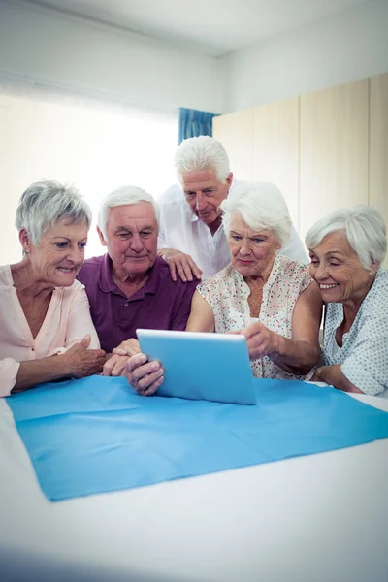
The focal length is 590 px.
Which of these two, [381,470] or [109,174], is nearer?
[381,470]

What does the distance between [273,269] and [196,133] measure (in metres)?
3.96

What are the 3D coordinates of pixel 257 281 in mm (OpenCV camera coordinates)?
(223, -32, 2088)

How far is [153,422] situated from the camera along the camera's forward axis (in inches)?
50.2

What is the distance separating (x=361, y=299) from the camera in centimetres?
188

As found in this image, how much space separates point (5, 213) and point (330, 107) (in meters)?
2.71

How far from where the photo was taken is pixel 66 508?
87cm

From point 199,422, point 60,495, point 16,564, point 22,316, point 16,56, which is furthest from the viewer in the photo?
point 16,56

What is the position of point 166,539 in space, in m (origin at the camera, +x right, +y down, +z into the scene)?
(-0.04, 0.32, 0.77)

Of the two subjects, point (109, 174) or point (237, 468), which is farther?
point (109, 174)

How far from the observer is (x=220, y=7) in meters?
4.60

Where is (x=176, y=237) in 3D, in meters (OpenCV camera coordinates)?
(-0.09, -0.28, 3.06)

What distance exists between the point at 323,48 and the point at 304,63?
23cm

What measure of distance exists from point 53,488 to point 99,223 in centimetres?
141

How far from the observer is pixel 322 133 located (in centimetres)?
441

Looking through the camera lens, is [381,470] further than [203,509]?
Yes

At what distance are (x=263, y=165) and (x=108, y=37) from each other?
1.77 meters

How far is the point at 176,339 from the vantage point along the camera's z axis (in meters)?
1.42

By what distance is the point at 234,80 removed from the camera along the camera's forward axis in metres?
5.97

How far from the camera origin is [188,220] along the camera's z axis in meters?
3.01

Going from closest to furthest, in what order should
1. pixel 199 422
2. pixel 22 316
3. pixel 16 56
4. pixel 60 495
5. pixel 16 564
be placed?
pixel 16 564 < pixel 60 495 < pixel 199 422 < pixel 22 316 < pixel 16 56

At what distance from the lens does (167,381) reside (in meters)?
1.52

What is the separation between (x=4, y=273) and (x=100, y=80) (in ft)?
12.3
